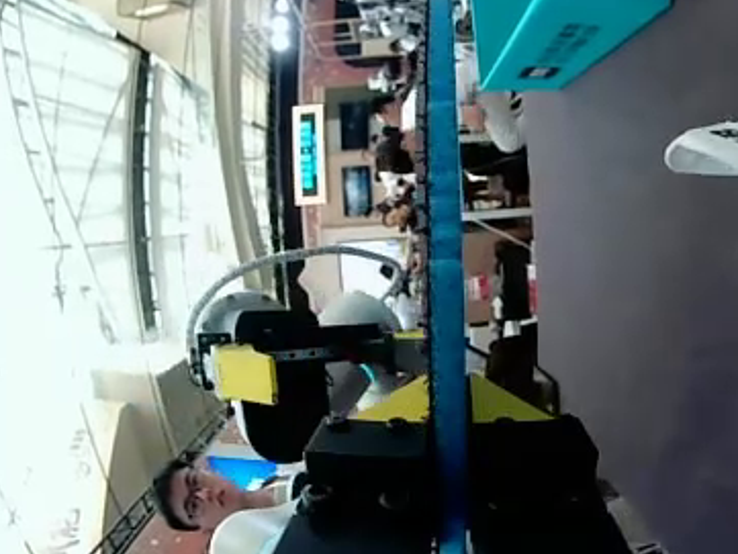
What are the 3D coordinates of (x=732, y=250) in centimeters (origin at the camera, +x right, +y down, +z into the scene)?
(30.7, -1.2, 27.1)

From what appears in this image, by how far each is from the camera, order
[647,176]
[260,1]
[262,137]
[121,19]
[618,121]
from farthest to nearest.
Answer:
[262,137], [260,1], [121,19], [618,121], [647,176]

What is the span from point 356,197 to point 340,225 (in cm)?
54.9

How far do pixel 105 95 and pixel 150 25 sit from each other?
53.41 inches

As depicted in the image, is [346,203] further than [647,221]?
Yes

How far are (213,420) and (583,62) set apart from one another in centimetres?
679.0

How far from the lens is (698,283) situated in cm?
32.9

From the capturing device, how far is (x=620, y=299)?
1.669 feet

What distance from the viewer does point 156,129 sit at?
18.857 feet

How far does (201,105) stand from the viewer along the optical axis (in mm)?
5998

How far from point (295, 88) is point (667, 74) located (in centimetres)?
705.7

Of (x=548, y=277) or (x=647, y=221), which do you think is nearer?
(x=647, y=221)

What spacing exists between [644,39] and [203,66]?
267.72 inches

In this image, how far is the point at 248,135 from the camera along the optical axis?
268.61 inches

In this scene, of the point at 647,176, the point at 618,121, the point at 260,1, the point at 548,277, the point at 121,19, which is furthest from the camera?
the point at 260,1

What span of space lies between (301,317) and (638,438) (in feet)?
1.554

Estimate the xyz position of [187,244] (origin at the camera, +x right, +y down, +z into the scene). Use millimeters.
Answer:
(-2910, -430, 6408)

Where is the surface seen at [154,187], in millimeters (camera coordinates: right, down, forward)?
(-3318, -1223, 5879)

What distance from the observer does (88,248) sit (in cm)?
481.2

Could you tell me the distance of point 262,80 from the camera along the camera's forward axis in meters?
6.558

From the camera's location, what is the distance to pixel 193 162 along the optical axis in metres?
6.200

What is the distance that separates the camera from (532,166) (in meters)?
0.837
